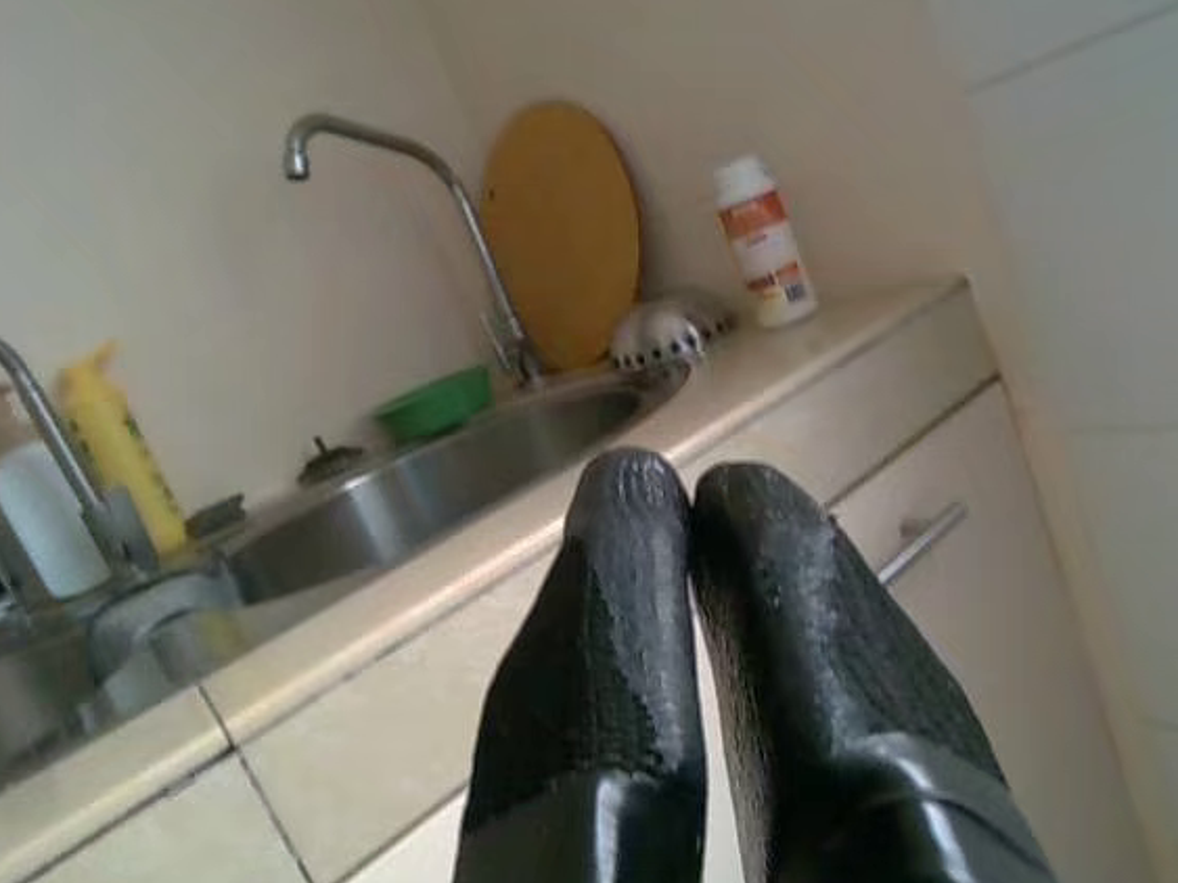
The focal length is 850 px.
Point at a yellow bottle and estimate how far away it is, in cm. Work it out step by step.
Pixel: (97, 411)
Edges: (83, 361), (153, 543)
Apparent size = √((153 - 83)² + (543 - 361)²) = 195 px
Real size ≈ 18.3 cm
Distance from the camera = focal length × real size / apparent size = 850 × 18.3 / 195 = 79.8 cm
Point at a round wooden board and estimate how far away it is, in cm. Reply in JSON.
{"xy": [557, 204], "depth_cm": 93.9}
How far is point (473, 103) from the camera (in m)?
1.041
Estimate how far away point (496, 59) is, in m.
0.971
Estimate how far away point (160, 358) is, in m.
0.859
